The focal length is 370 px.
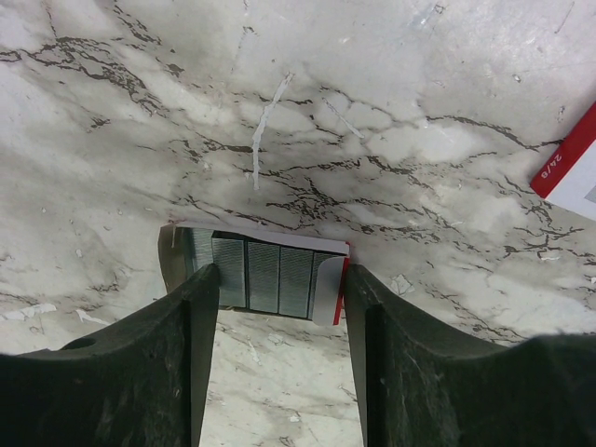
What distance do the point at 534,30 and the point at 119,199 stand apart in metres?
0.149

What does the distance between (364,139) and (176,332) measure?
0.266ft

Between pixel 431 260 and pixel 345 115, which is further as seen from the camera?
pixel 431 260

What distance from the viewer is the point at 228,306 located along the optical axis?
0.161 m

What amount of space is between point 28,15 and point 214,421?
0.227 m

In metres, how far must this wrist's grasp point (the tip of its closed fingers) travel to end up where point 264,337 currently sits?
0.050

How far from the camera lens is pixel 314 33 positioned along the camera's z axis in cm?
10.5

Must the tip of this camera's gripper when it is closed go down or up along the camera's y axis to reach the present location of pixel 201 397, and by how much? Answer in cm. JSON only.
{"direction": "down", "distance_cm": 3.6}

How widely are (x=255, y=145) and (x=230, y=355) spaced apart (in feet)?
0.388

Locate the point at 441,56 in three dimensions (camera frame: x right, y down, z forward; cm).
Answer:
(4.1, -4.8, 10.4)

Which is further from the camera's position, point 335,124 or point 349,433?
point 349,433

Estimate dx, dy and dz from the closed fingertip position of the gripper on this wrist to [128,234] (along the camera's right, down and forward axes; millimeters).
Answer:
(-66, -14, 5)

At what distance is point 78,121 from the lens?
0.420ft

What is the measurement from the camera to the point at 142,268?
0.539ft

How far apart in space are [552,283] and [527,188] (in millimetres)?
47

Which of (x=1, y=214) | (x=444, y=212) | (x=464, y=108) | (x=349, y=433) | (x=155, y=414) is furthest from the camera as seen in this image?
(x=349, y=433)

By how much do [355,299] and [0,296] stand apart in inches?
7.27

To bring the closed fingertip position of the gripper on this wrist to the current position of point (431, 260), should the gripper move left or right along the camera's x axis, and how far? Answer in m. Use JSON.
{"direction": "right", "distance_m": 0.059}

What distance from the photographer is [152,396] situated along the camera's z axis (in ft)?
0.249

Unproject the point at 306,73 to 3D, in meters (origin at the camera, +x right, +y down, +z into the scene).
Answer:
(0.002, -0.046, 0.111)

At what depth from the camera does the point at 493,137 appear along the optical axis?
4.53 inches

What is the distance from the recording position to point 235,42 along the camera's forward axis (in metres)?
0.108

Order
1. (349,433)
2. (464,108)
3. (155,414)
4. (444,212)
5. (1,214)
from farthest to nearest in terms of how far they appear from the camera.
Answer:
(349,433), (1,214), (444,212), (464,108), (155,414)

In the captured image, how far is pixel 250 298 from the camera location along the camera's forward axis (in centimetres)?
15.5

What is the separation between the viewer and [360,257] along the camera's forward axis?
0.147 m

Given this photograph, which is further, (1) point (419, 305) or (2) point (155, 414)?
(1) point (419, 305)

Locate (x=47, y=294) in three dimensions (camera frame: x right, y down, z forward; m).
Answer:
(-0.127, 0.035, 0.182)
